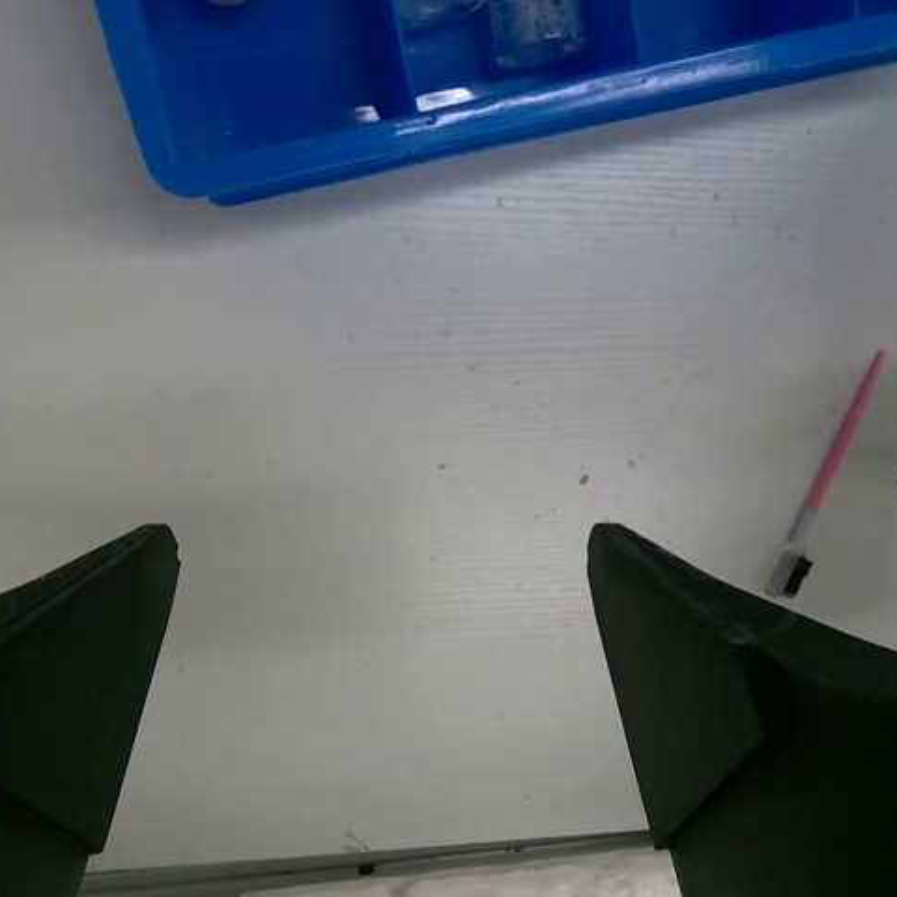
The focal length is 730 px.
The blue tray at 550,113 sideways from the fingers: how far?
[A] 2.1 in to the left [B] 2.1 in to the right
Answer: B
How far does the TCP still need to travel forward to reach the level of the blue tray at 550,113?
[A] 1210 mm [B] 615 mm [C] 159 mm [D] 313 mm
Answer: C
